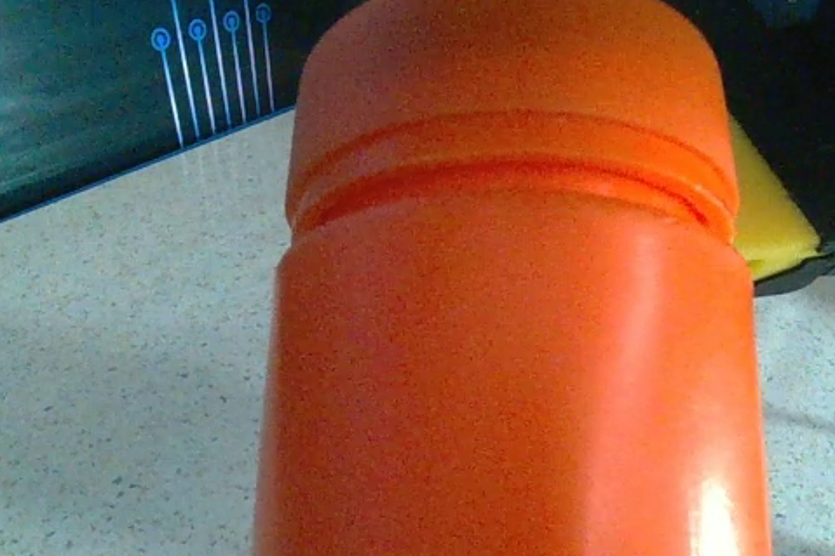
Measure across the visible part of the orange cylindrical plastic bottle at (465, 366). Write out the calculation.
Real size ≈ 4.5 cm
Edge pixels: (271, 366), (753, 366)
Size in pixels = 753 − 271 = 482 px
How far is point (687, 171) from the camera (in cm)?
6.2
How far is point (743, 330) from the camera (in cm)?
6.4
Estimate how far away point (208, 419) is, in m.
0.39
